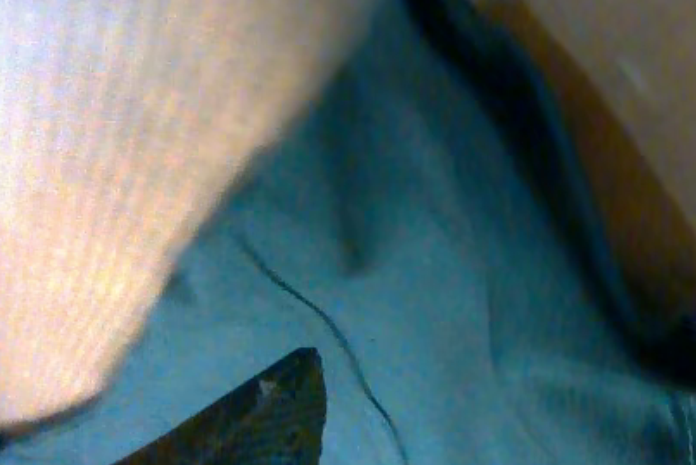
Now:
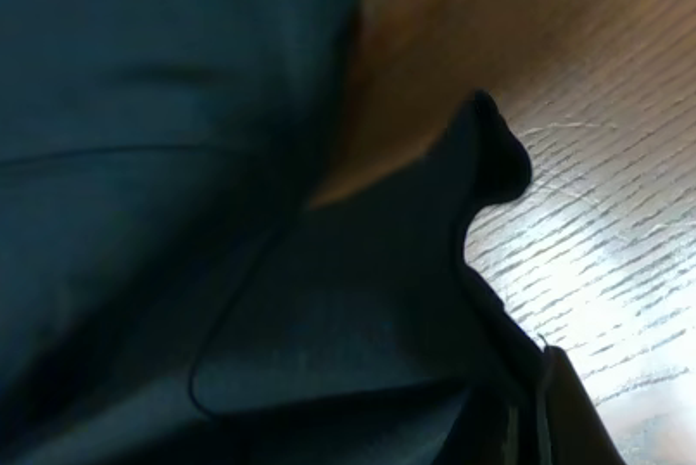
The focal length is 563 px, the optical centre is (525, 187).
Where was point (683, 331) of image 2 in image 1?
out of view
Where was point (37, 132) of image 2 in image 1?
out of view
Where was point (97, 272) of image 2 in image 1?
out of view
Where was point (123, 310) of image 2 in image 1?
out of view
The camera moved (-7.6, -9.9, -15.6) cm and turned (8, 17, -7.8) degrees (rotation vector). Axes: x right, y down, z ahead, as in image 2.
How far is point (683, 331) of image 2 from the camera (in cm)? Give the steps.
Match in image 1: out of view, so can't triangulate
Estimated depth ~ 21.7 cm
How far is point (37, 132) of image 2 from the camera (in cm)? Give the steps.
Match in image 1: out of view, so can't triangulate
Estimated depth ~ 21.6 cm
